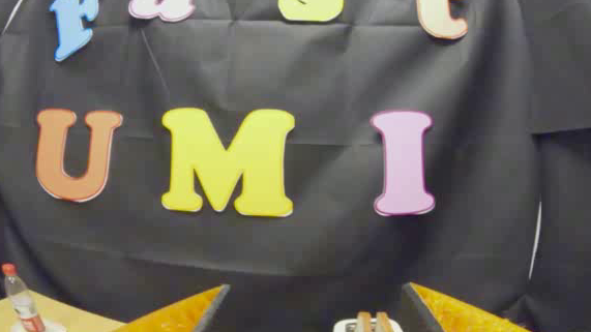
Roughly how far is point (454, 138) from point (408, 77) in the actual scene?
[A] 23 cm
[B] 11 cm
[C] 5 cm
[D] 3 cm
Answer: [A]
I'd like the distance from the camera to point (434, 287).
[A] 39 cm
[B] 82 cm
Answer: [B]
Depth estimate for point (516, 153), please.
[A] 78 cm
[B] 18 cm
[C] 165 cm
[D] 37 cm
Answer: [A]
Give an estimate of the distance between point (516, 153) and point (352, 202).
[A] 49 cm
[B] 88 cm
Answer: [A]
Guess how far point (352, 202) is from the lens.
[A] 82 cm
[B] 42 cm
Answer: [A]
